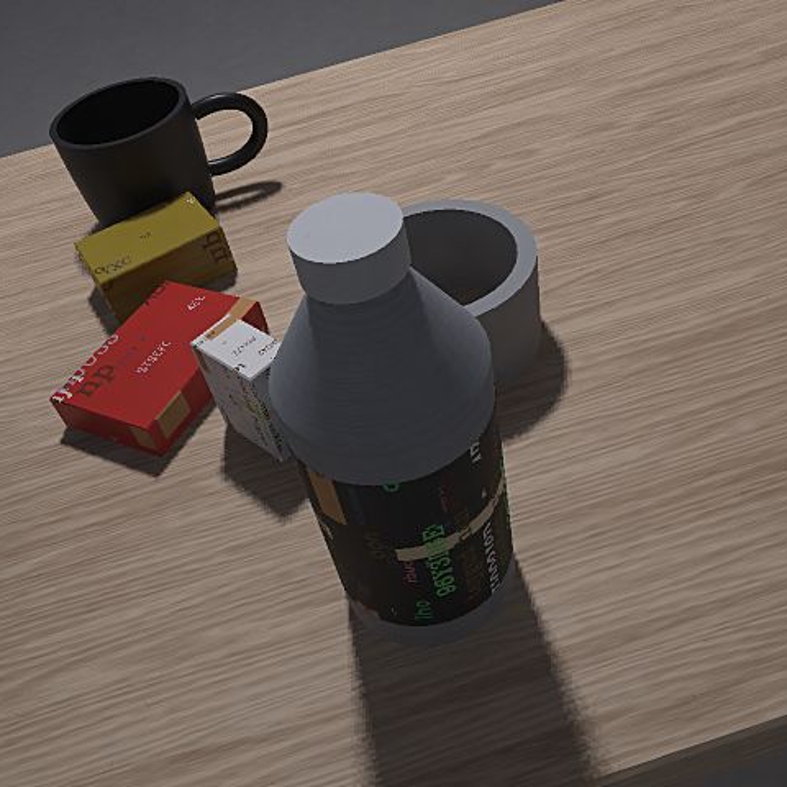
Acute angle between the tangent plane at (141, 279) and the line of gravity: 0 deg
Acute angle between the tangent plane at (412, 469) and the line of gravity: 0 deg
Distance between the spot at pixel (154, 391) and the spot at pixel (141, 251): 103 millimeters
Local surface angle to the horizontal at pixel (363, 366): 58 deg
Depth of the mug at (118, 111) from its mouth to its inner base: 61 millimeters
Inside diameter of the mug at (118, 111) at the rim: 75 millimeters
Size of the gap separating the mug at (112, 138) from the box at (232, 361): 160 millimeters
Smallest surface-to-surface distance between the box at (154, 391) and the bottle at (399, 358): 108 millimeters
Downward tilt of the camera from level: 45 deg
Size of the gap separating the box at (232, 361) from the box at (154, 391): 17 millimeters
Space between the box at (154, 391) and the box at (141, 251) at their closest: 7 millimeters
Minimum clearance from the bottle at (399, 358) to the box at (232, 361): 54 millimeters
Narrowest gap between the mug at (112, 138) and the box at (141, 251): 8 millimeters
